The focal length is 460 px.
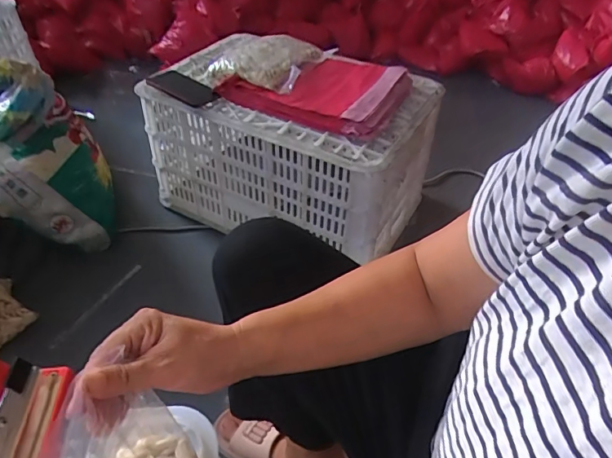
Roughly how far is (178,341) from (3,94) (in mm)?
834

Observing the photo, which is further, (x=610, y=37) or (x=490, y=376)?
(x=610, y=37)

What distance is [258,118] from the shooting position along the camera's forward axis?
953 mm

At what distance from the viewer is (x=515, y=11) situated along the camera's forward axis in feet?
5.953

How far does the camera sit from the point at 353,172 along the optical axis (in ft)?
2.738

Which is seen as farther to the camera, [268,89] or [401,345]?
[268,89]

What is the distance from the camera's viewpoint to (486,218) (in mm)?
340

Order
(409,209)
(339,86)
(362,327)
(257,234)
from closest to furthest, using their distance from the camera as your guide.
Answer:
1. (362,327)
2. (257,234)
3. (339,86)
4. (409,209)

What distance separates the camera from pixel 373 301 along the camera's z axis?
40.1cm

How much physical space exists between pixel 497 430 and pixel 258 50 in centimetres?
101.1

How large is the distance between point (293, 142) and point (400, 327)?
1.839 ft

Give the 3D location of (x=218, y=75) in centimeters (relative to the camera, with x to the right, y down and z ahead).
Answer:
(-20.0, -35.2, 105.0)

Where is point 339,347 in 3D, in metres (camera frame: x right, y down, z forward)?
(0.029, 0.103, 0.401)

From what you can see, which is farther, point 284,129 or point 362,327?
point 284,129

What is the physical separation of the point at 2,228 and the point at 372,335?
35.64 inches

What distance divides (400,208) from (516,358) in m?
0.882

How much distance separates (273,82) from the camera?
3.368ft

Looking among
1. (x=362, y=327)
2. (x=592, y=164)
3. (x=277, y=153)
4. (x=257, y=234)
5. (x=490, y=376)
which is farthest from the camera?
(x=277, y=153)

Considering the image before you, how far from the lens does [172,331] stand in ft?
1.124

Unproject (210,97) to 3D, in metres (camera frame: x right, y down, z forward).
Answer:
(-0.210, -0.289, 1.008)

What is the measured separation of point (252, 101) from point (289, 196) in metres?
0.220

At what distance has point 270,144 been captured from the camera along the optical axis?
0.930m

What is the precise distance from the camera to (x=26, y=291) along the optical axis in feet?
3.351
